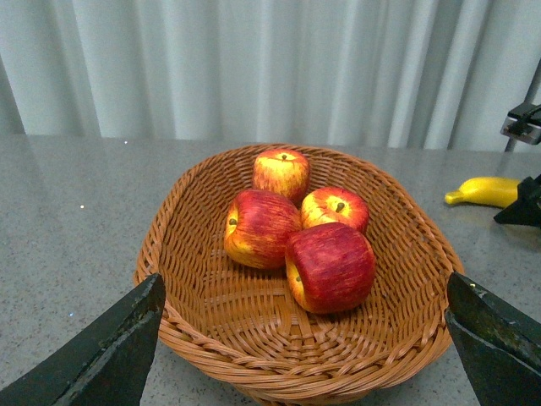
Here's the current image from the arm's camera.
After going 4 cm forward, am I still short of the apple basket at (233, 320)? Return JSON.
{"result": true}
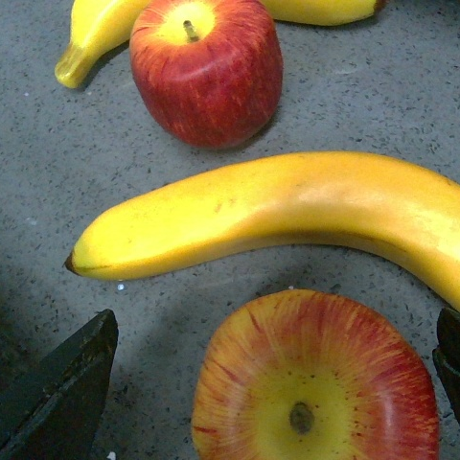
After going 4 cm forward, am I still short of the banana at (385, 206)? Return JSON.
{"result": true}
